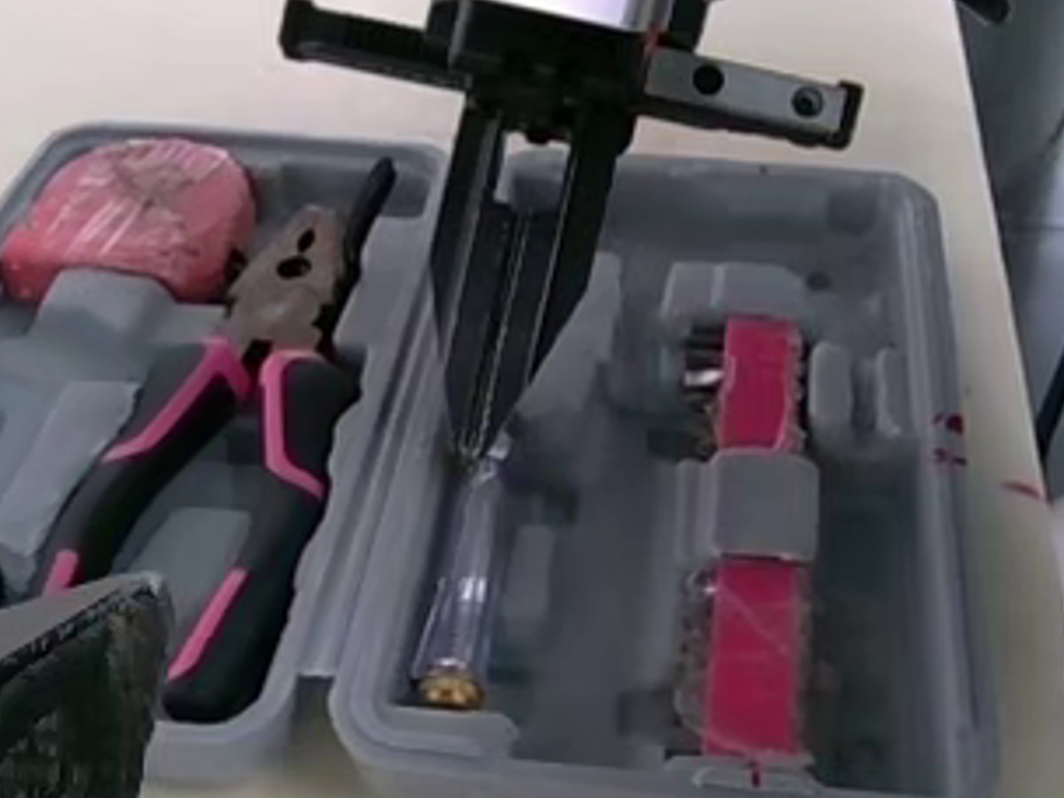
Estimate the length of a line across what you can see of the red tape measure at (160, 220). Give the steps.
Actual size ≈ 5.8 cm
Edge pixels: (14, 223), (252, 219)
Size in pixels = sqrt((252 - 14)^2 + (223 - 219)^2) = 238 px
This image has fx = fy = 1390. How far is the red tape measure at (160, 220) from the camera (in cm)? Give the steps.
Distance from the camera = focal length * actual size / size in pixels = 1390 * 5.8 / 238 = 33.9 cm
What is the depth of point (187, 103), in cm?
41.2
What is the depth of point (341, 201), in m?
0.36
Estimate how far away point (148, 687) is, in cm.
9.9
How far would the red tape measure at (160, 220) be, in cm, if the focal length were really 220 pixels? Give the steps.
Distance from the camera = focal length * actual size / size in pixels = 220 * 5.8 / 238 = 5.4 cm
